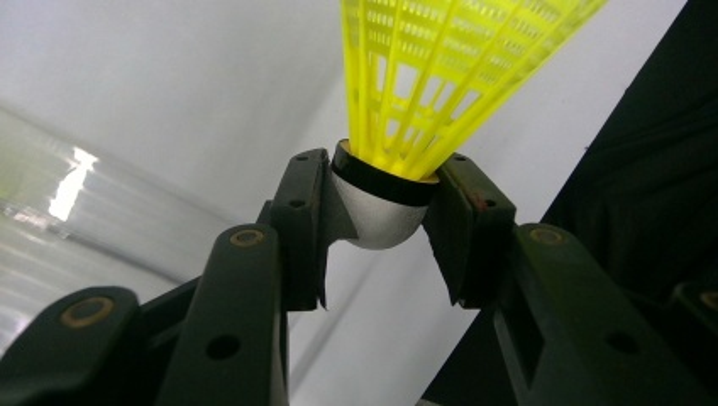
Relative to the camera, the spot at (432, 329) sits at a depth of 0.218 metres.
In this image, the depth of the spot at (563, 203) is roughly 0.294 metres.
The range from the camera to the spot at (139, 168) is 0.176 metres.
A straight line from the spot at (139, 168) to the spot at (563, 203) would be 0.294 metres long.
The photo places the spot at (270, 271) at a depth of 0.066 metres.
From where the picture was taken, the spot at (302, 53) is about 0.175 metres away.
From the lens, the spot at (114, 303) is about 0.057 metres away.
